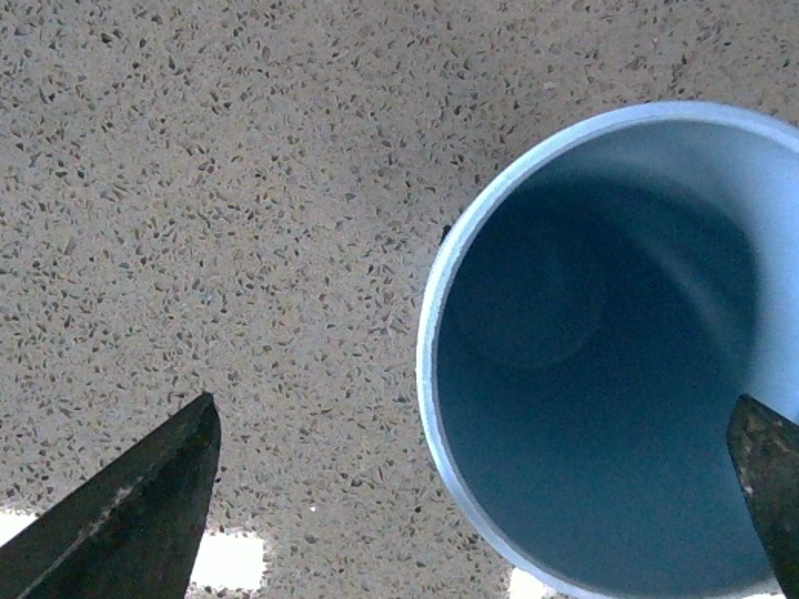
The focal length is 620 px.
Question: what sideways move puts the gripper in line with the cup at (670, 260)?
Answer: 57 mm right.

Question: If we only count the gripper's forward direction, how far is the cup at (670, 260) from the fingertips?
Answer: 62 mm.

